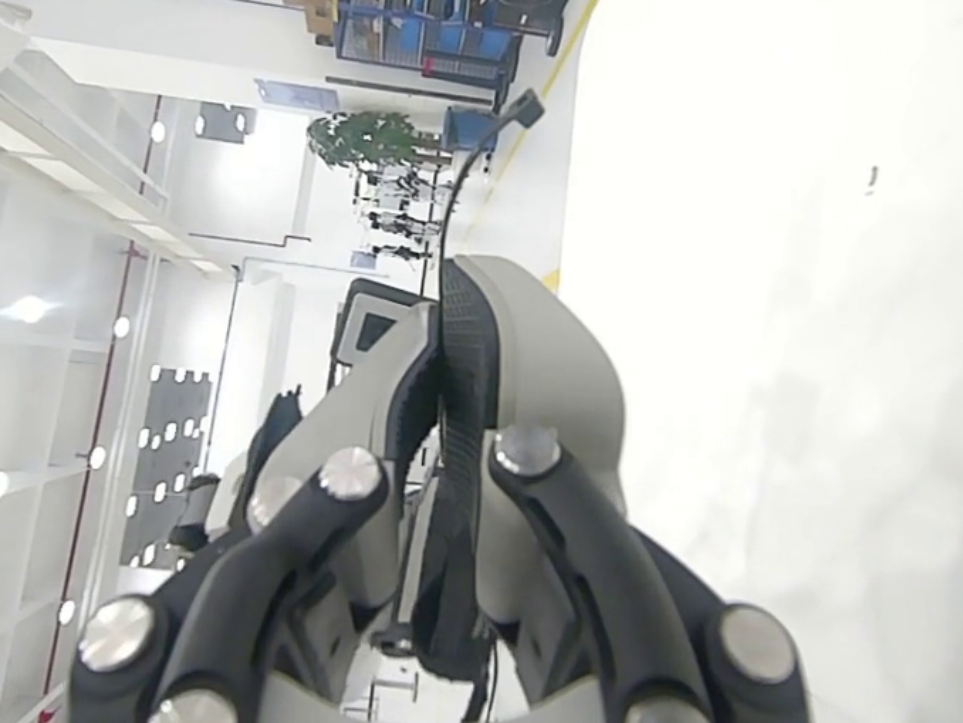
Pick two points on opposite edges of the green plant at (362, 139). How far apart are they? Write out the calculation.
True size ≈ 107.1 cm
Edge pixels: (308, 139), (419, 139)
Size in the image = 419 - 308 = 111 px
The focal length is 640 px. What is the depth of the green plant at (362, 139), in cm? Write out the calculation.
Distance = focal length · true size / size in the image = 640 · 107.1 / 111 = 617.5 cm
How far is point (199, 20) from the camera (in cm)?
484.8
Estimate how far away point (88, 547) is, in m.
6.915
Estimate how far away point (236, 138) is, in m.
7.313
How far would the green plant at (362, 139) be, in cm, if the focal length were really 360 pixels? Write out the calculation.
Distance = focal length · true size / size in the image = 360 · 107.1 / 111 = 347.4 cm
